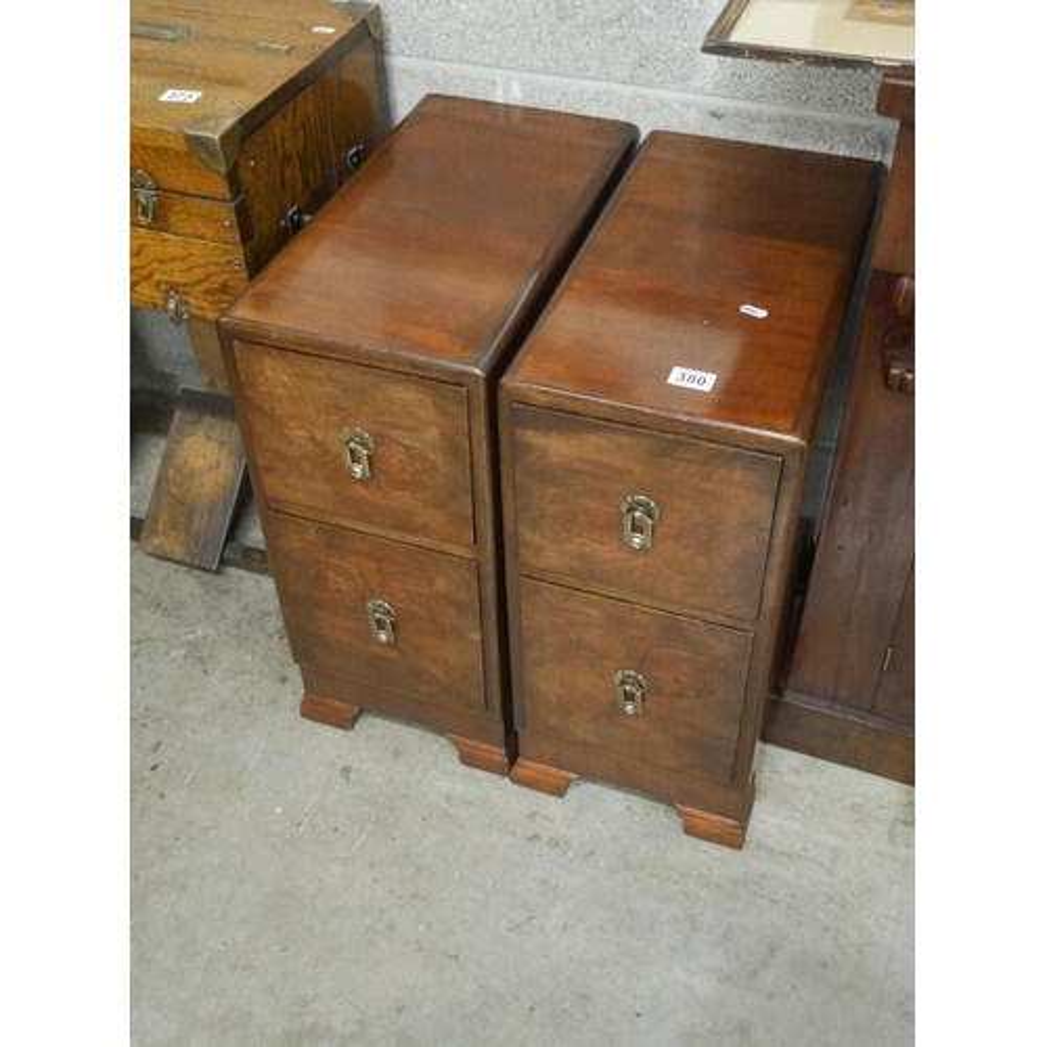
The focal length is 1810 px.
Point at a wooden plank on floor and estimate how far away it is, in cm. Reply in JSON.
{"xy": [195, 482], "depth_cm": 257.6}
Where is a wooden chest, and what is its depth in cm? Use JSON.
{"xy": [675, 465], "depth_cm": 180.3}
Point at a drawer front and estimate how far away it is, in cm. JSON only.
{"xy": [662, 535], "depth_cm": 186.7}
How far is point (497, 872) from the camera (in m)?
2.14
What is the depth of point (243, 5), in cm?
223.0
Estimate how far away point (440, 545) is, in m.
2.01
